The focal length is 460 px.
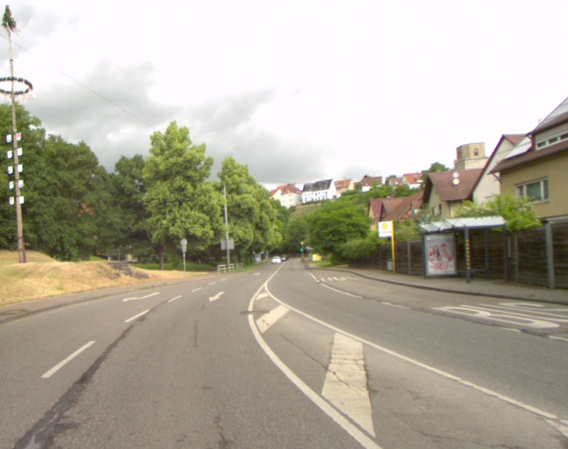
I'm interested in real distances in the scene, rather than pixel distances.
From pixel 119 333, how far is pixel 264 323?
3.78 metres

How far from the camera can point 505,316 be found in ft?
43.5

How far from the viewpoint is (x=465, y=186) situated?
56.2m

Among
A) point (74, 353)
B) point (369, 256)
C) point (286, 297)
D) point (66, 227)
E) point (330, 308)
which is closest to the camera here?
point (74, 353)

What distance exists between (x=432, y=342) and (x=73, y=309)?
1113 centimetres

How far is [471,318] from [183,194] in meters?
34.8

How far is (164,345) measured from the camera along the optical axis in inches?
341

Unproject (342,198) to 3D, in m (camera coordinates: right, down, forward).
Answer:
(5.55, -2.74, 55.06)

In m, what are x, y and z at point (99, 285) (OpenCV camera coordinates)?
(-10.27, 3.35, 23.74)

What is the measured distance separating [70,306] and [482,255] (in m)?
18.8

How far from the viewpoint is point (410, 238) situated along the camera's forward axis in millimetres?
30125

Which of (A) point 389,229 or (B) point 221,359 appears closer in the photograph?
(B) point 221,359

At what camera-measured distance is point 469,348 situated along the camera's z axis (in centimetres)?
921

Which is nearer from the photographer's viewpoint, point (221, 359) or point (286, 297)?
point (221, 359)

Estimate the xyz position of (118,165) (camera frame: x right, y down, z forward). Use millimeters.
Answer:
(-23171, -8510, 61162)

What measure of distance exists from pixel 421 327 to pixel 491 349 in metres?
2.59

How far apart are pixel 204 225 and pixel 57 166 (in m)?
25.6

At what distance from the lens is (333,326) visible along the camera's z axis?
11.6 meters

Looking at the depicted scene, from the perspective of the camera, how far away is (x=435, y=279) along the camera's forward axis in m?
25.8

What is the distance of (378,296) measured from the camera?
65.1 ft

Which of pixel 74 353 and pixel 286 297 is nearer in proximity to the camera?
pixel 74 353

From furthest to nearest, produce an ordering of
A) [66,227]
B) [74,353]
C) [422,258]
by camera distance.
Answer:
[66,227], [422,258], [74,353]

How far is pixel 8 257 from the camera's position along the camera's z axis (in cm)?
3638
